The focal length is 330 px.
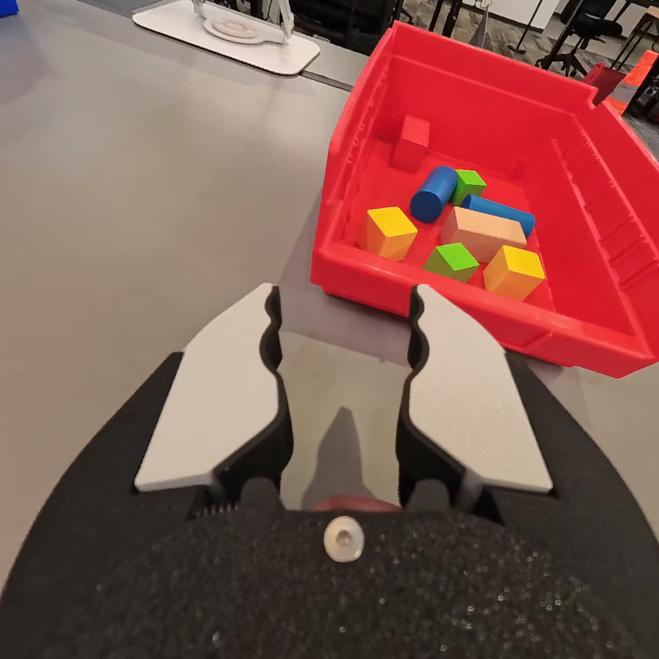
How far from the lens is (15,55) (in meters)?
0.327

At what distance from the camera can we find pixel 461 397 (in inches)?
3.02

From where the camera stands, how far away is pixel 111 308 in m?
0.196

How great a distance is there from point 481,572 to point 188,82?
48.0 cm

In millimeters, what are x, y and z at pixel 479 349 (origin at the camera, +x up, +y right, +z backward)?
(-5, 43, -91)

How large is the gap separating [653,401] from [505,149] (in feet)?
0.951

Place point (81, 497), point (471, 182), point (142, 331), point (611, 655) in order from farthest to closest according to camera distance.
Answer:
point (471, 182) > point (142, 331) > point (81, 497) > point (611, 655)

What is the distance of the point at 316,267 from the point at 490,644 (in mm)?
165

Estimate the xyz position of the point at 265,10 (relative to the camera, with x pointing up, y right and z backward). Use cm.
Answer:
(215.2, -41.6, -211.4)

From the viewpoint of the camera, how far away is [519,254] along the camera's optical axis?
245 mm

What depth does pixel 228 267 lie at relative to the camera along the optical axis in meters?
0.228

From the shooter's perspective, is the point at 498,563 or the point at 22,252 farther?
the point at 22,252

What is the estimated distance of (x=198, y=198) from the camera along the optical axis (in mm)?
262

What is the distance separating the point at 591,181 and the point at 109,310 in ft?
1.242

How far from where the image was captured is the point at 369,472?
171 mm

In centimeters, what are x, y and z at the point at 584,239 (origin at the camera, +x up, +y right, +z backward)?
(7.5, 21.0, -25.2)

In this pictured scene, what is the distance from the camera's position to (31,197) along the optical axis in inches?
9.09

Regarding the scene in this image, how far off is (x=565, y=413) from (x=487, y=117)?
1.260ft

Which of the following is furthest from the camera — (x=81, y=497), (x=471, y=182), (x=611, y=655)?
(x=471, y=182)

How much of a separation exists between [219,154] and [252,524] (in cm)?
32.3

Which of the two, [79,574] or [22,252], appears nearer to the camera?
[79,574]

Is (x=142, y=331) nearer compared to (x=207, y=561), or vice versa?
(x=207, y=561)

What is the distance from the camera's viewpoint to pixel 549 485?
6.0cm
